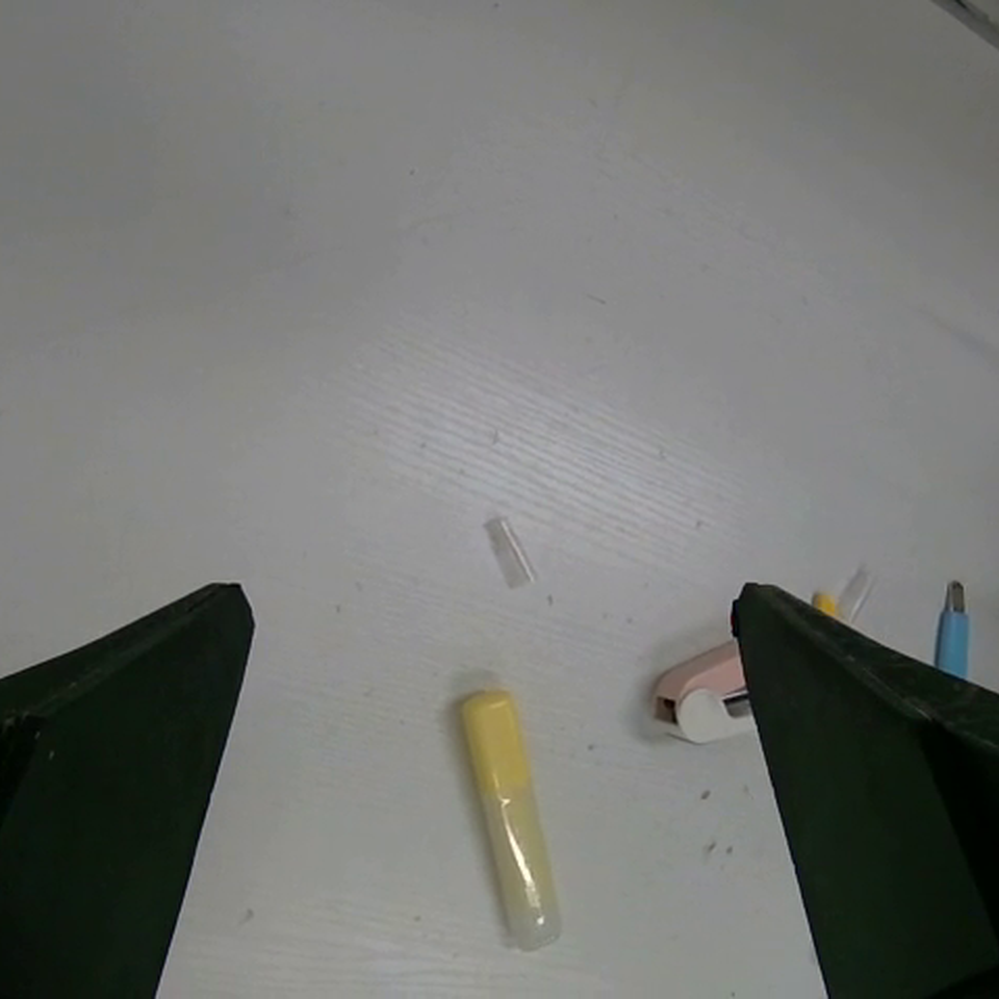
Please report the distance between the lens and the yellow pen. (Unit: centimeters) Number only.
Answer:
36
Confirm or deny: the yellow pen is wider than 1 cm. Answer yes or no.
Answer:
Yes
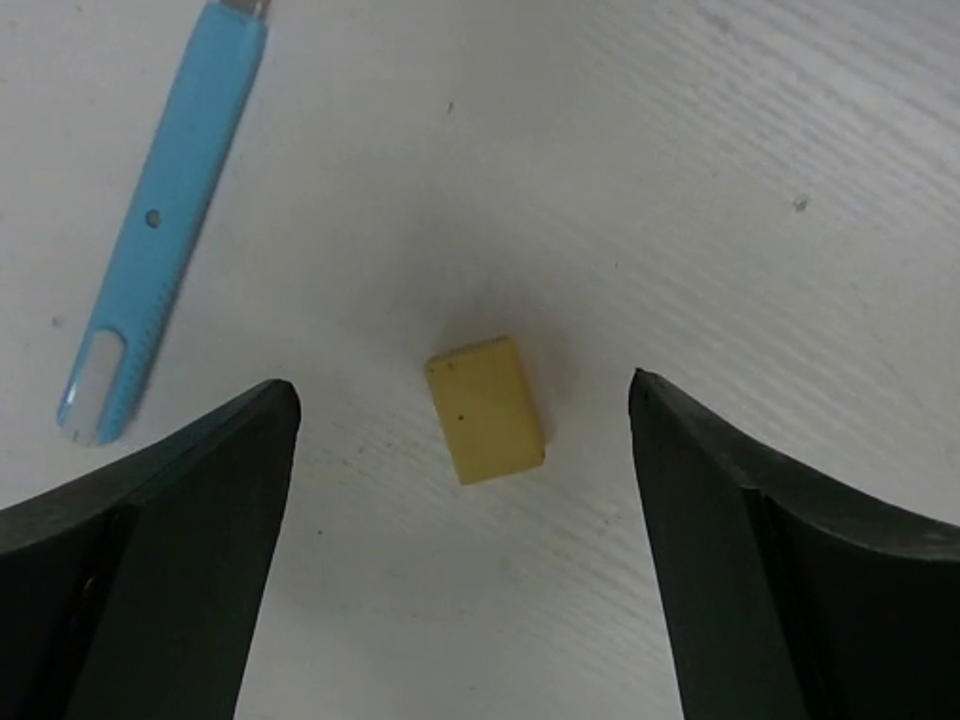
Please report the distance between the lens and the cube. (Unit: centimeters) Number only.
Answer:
18
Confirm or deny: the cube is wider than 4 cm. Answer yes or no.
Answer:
No
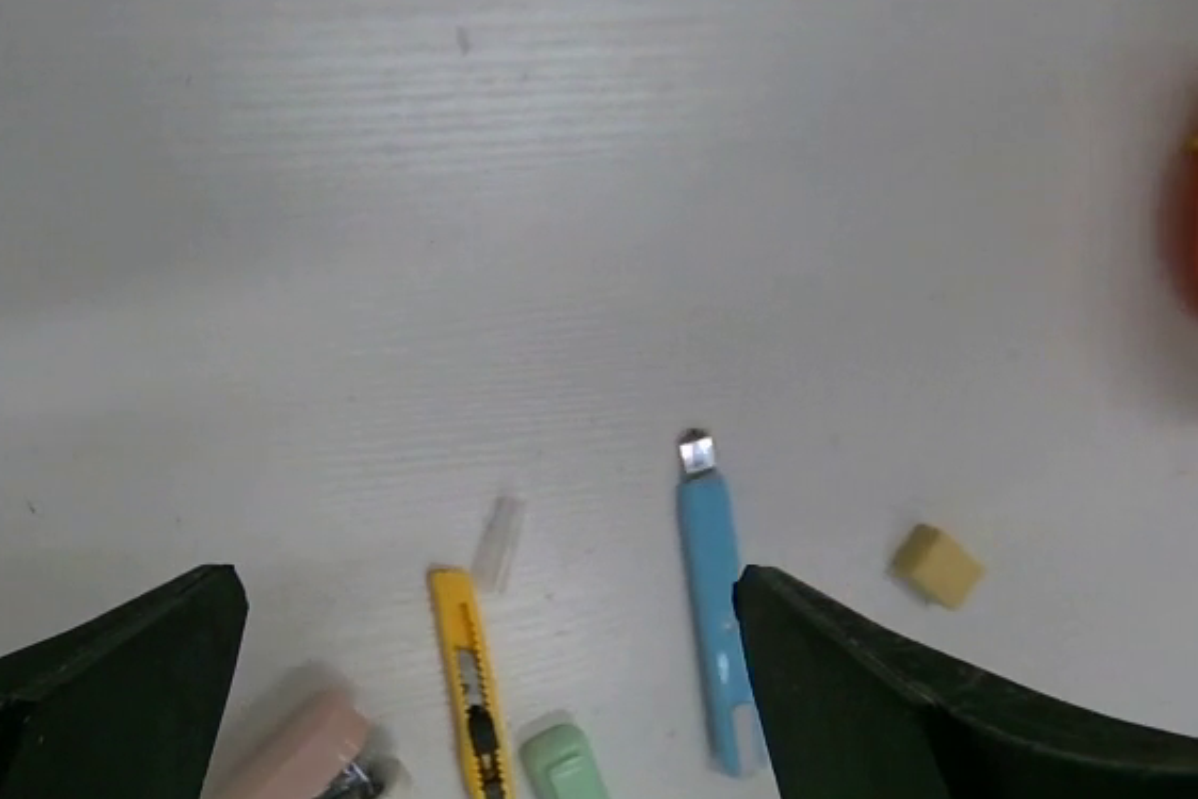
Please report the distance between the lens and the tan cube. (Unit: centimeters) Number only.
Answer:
33
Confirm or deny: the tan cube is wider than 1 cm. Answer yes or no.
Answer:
Yes
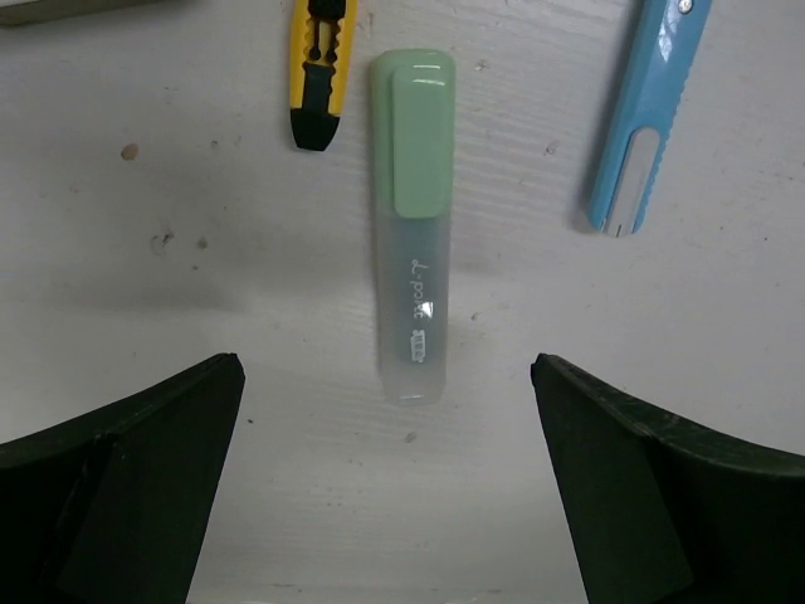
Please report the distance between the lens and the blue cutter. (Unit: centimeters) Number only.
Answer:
15
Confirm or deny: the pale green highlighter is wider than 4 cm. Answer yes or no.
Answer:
No
